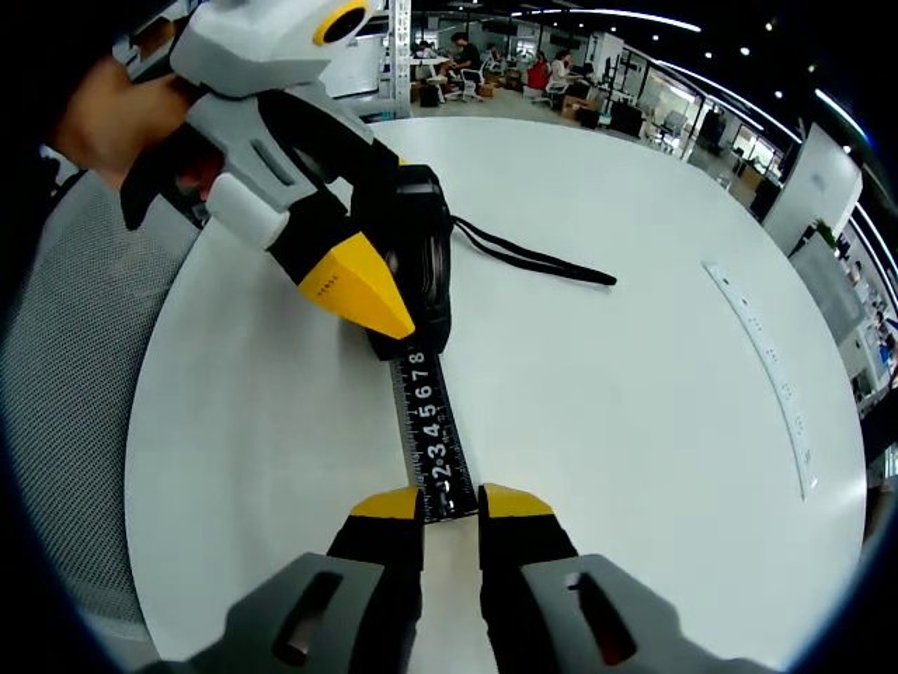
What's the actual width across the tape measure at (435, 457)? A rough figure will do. 24 mm
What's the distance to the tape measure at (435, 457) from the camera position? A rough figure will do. 119 mm
